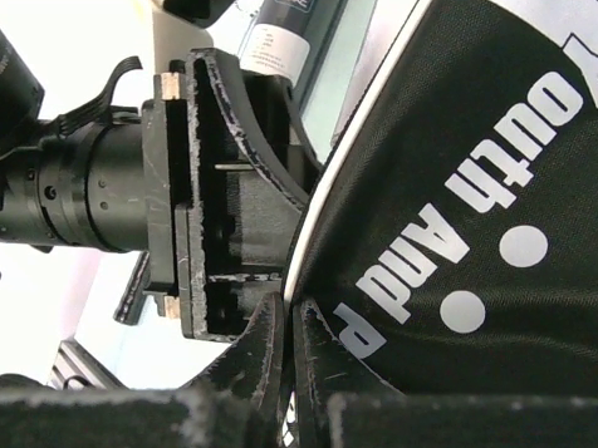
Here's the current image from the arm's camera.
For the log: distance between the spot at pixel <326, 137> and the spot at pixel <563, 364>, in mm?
308 millimetres
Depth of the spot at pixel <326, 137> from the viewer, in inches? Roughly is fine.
About 17 inches from the camera.
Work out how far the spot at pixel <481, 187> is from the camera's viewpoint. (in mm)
It's about 141 millimetres away.
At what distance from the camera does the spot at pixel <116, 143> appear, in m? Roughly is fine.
About 0.19 metres.
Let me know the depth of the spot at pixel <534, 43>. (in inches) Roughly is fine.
Close to 5 inches.
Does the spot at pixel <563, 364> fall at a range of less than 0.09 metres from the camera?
No.
